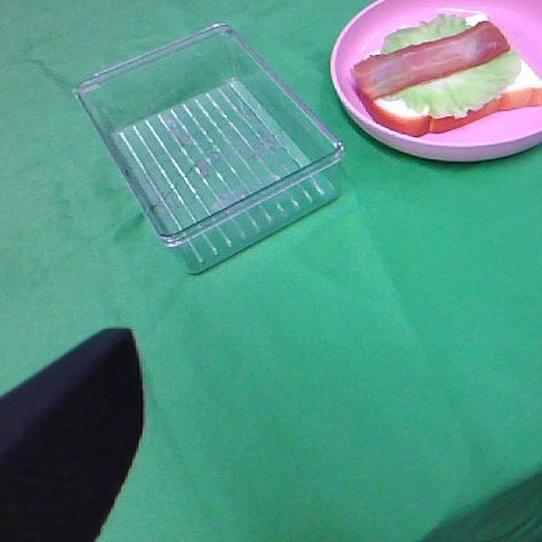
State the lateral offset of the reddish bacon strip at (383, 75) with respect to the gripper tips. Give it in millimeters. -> Right: 19 millimeters.
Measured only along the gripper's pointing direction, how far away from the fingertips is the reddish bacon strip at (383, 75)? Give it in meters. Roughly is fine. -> Roughly 0.41 meters.
